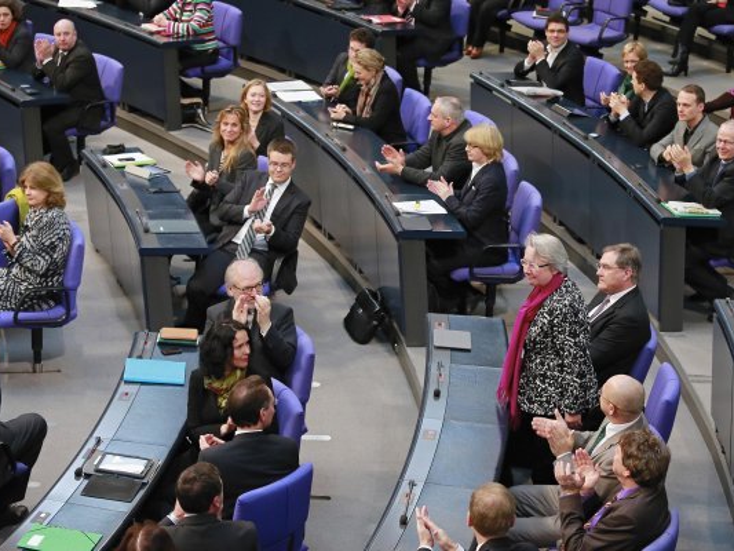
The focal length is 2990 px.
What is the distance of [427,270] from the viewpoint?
17.9 meters

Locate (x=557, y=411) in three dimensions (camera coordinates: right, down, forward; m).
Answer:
(0.86, 0.61, 13.52)

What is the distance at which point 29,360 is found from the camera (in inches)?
697

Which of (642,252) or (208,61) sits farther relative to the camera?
(208,61)

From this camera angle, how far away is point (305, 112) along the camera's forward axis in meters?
22.2

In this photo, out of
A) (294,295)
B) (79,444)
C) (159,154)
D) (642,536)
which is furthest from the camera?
(159,154)

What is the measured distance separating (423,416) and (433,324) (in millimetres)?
1881

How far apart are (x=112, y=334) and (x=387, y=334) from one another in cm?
170

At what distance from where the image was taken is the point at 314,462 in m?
15.6

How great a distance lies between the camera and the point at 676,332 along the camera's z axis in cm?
1771

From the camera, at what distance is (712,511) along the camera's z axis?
14584 mm

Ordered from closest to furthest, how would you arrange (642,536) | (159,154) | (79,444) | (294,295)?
(642,536)
(79,444)
(294,295)
(159,154)

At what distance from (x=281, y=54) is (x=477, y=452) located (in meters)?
15.3

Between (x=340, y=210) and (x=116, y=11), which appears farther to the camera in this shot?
(x=116, y=11)

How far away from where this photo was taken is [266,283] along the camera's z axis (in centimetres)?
1800

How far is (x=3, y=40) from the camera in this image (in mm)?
24578

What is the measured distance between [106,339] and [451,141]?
2.60m

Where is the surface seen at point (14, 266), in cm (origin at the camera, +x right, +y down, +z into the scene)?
(-201, -5, 1702)

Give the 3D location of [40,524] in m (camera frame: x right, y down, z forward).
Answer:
(-1.30, 0.99, 11.88)

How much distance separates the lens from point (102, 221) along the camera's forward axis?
2022 centimetres

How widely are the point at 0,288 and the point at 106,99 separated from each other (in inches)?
264

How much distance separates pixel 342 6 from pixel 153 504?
47.2 ft

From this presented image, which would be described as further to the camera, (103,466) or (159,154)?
(159,154)
